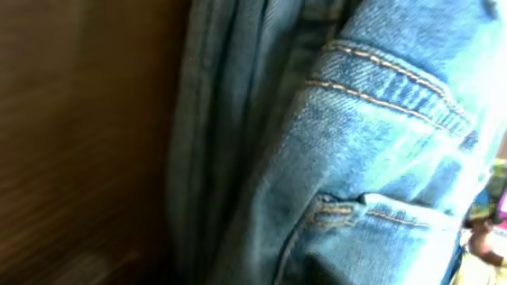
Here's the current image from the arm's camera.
Question: What left-right and up-down translation of the end effector aligns it with the denim @ [348, 96], leaving depth alone?
[A] right 0.029 m, then down 0.053 m
[B] left 0.029 m, then up 0.053 m
[C] right 0.029 m, then up 0.053 m
[D] left 0.029 m, then down 0.053 m
Answer: C

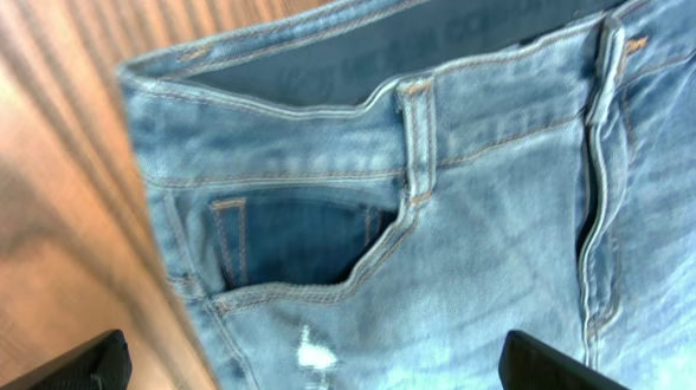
Question: What left-right and up-down translation of the end effector aligns it with the denim @ [420, 176], leaving depth alone?
[A] left 0.048 m, then up 0.010 m
[B] right 0.048 m, then up 0.010 m
Answer: B

